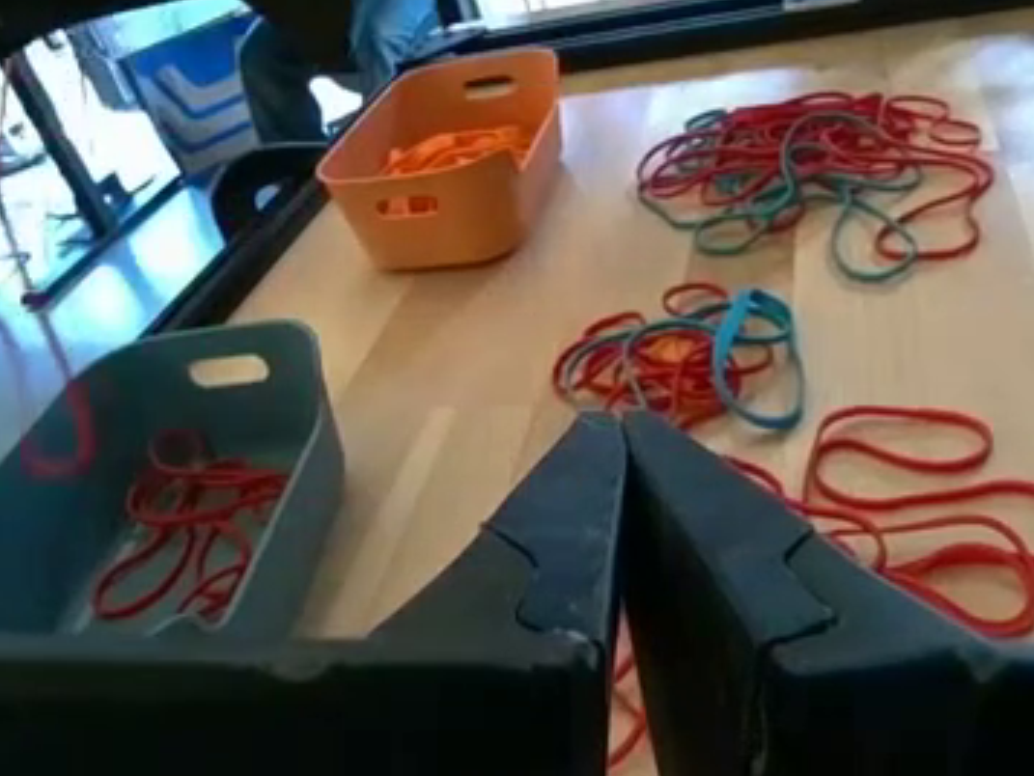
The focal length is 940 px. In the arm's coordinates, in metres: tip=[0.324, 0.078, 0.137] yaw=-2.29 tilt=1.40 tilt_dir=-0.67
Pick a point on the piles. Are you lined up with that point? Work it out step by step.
Piles: pixel (745, 322)
Spot straight below the gripper: below the image
Offset right in the image ~ 0.038 m
Offset up in the image ~ 0.235 m
Image right, in the arm's axes = (cos(yaw), sin(yaw)) = (cos(-2.29), sin(-2.29)) = (-0.659, -0.752)
Image up, in the arm's axes = (-sin(yaw), cos(yaw)) = (0.752, -0.659)
Move = offset right * image right + offset up * image up = 0.038 * (-0.659, -0.752) + 0.235 * (0.752, -0.659) = (0.152, -0.183) m
Goal = tip + move = (0.324, 0.078) + (0.152, -0.183) = (0.476, -0.105) m
Length of the move = sqrt(0.152**2 + (-0.183)**2) = 0.238 m
Lined up (within 0.02 m)? 0.238 >= 0.02, so no
